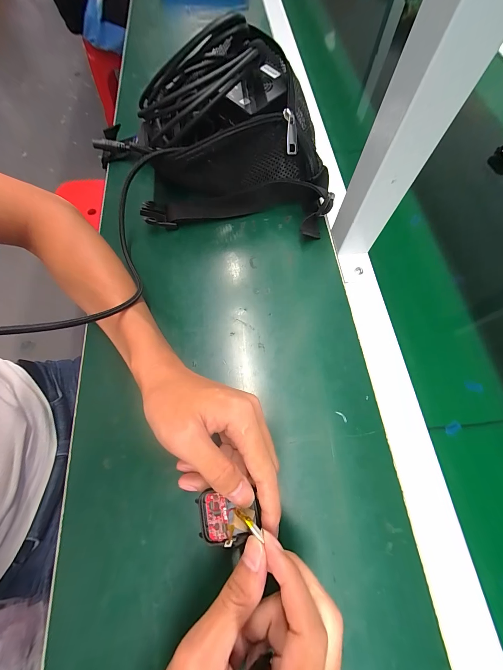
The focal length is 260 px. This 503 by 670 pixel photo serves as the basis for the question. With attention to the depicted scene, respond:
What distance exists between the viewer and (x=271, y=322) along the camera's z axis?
0.291 m

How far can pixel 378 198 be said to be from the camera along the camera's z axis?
248 mm

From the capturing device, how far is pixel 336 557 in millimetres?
213

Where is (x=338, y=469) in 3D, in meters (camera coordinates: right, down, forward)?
(0.079, 0.123, 0.235)

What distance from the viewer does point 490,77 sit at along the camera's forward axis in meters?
0.489

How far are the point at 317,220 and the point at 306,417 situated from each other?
9.47 inches

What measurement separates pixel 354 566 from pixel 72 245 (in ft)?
1.244

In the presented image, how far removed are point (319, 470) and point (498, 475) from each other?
3.090ft

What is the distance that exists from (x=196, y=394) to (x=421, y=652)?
255mm

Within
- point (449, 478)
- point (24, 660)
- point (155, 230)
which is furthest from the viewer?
point (449, 478)

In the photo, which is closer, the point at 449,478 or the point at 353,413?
the point at 353,413

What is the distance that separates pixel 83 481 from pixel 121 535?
5.9 centimetres

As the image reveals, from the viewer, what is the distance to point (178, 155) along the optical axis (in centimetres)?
28.0

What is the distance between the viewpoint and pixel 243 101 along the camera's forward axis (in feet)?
0.915

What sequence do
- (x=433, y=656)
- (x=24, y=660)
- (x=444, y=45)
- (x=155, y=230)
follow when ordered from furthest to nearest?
(x=24, y=660) > (x=155, y=230) > (x=433, y=656) > (x=444, y=45)

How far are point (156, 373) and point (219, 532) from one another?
12.6 cm

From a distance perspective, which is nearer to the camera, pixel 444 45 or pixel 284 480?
pixel 444 45

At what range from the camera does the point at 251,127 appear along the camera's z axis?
278 millimetres

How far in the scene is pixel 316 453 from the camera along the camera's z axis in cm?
24.1

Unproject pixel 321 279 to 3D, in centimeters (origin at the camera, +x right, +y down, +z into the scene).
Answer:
(8.6, -6.8, 31.5)

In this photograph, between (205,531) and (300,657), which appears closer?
(300,657)

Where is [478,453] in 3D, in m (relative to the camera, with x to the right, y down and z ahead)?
(0.732, 0.382, 0.829)

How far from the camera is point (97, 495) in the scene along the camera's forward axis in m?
0.230
